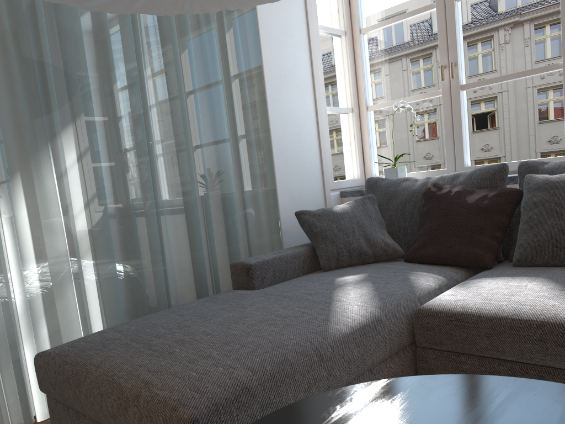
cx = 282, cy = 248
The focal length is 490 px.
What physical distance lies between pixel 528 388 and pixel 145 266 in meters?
1.78

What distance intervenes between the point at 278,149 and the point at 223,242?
71cm

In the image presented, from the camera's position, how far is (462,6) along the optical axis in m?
55.3

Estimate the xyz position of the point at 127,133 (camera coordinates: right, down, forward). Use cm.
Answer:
(-71, -53, 223)

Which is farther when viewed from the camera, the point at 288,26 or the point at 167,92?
the point at 288,26

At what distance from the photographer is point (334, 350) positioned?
1.49 metres

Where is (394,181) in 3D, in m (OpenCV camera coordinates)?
(0.64, -0.39, 2.81)

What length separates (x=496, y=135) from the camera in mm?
55975

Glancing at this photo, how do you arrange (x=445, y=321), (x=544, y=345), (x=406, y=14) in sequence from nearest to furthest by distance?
(x=544, y=345) < (x=445, y=321) < (x=406, y=14)

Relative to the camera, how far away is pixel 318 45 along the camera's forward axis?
10.5ft

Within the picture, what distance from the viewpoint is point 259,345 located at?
1.46 m

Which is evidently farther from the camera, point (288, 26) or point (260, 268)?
point (288, 26)

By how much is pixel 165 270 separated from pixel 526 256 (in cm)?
164

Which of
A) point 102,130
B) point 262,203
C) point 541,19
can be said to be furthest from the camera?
point 541,19

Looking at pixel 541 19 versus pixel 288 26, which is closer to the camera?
pixel 288 26

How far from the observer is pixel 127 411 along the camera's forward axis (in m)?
1.29

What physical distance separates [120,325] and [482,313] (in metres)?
1.33

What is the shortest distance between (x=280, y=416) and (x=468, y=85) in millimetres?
2720

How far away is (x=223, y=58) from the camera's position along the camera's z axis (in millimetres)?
2631

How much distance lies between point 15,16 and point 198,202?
43.0 inches

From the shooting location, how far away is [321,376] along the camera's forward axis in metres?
1.43

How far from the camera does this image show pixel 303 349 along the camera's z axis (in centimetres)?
143

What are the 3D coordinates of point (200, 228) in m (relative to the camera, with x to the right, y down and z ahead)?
(-0.43, -0.11, 2.53)
